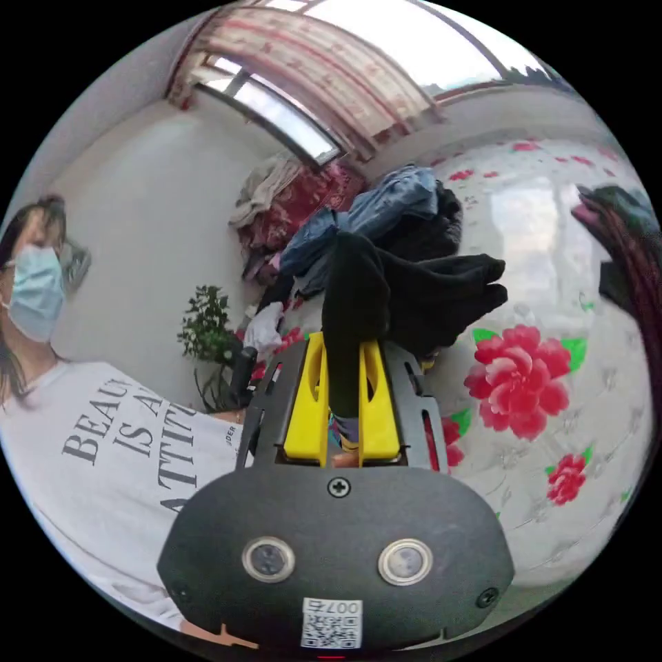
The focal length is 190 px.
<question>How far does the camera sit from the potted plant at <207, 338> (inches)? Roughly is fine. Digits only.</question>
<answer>33</answer>
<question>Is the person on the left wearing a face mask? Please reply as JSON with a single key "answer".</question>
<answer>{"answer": "yes"}</answer>
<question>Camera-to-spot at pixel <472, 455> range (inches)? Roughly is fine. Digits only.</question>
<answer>9</answer>
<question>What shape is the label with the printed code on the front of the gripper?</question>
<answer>The label is roughly rectangular.</answer>
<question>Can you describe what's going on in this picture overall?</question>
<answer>A gripper with yellow jaws is holding up a piece of black fabric in a room seen through a fisheye lens. Behind it is a heap of clothes on a pale surface printed with big red flowers, with a curtained window above. A person in a white printed T-shirt is on the left, near a leafy green plant.</answer>
